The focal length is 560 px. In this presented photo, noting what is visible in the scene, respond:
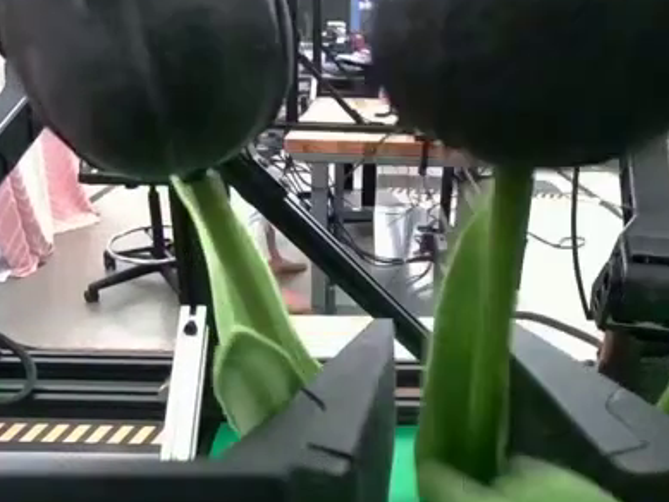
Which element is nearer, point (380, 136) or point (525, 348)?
point (525, 348)

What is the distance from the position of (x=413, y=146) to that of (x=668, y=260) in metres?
1.24

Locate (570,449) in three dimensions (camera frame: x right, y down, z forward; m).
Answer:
(0.029, 0.025, 0.067)

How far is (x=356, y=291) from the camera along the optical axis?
16.65 inches

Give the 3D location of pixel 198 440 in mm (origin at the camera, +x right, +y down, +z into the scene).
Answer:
(-103, 146, 437)

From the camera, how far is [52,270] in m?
2.62

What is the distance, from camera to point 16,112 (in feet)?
1.77

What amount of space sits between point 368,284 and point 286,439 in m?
0.36

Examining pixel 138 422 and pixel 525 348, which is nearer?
pixel 525 348

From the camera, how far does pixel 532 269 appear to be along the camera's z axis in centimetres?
263.8

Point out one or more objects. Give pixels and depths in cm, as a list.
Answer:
- green stem (491, 342): 8.0 cm

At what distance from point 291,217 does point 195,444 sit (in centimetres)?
17.6

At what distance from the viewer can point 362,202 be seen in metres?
3.08

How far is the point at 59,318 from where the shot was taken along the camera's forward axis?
219.2cm

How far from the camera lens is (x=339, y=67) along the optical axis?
2650mm

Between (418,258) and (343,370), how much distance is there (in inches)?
91.05

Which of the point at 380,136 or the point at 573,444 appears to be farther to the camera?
the point at 380,136

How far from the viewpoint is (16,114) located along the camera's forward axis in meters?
0.54
